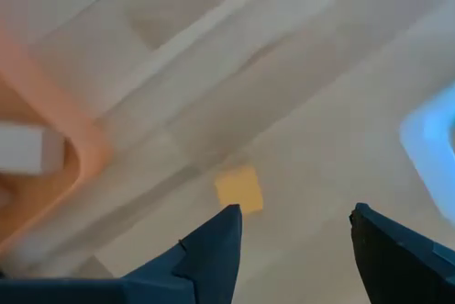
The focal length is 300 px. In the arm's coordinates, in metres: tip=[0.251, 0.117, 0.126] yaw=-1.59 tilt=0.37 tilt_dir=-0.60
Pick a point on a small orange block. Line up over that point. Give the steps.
Small orange block: pixel (239, 189)
Spot straight below the gripper: (248, 188)
Offset right in the image ≈ -0.006 m
Offset up in the image ≈ -0.001 m
Image right, in the arm's axes = (cos(yaw), sin(yaw)) = (cos(-1.59), sin(-1.59)) = (-0.019, -1.000)
Image up, in the arm's axes = (-sin(yaw), cos(yaw)) = (1.000, -0.019)
Move = offset right · image right + offset up · image up = -0.006 · (-0.019, -1.000) + (-0.001) · (1.000, -0.019) = (-0.001, 0.006) m
Target = tip + move = (0.251, 0.117) + (-0.001, 0.006) = (0.250, 0.123) m
Distance to move = √((-0.001)² + 0.006²) = 0.006 m
Lined up before the move (within 0.02 m)? 0.006 < 0.02, so yes
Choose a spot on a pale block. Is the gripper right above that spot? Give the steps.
Pale block: pixel (5, 148)
Spot straight below the gripper: (248, 188)
Offset right in the image ≈ -0.154 m
Offset up in the image ≈ 0.028 m
Image right, in the arm's axes = (cos(yaw), sin(yaw)) = (cos(-1.59), sin(-1.59)) = (-0.019, -1.000)
Image up, in the arm's axes = (-sin(yaw), cos(yaw)) = (1.000, -0.019)
Move = offset right · image right + offset up · image up = -0.154 · (-0.019, -1.000) + 0.028 · (1.000, -0.019) = (0.031, 0.153) m
Target = tip + move = (0.251, 0.117) + (0.031, 0.153) = (0.282, 0.270) m
Distance to move = √(0.031² + 0.153²) = 0.156 m
Lined up (within 0.02 m)? 0.156 ≥ 0.02, so no
